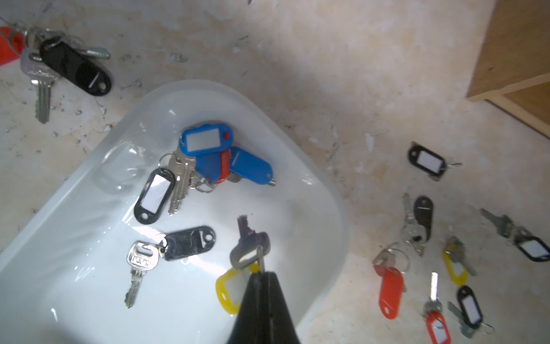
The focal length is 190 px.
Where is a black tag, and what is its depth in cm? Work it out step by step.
Pixel: (60, 56)
Edges: (66, 78), (83, 56)
Size in the image = sqrt((83 - 66)^2 + (78 - 56)^2) = 28 px
True size ≈ 2.1 cm
Distance = focal length * true size / size in the image = 190 * 2.1 / 28 = 14.2 cm
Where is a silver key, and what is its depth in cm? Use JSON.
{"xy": [142, 262], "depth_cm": 16.6}
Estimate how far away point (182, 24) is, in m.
0.171
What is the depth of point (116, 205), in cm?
16.0
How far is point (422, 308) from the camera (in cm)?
21.8
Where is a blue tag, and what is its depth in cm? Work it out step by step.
Pixel: (247, 165)
Edges: (231, 158), (272, 178)
Size in the image = sqrt((272 - 231)^2 + (178 - 158)^2) = 46 px
True size ≈ 3.8 cm
Distance = focal length * true size / size in the image = 190 * 3.8 / 46 = 15.7 cm
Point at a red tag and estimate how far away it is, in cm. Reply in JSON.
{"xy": [392, 288], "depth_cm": 21.0}
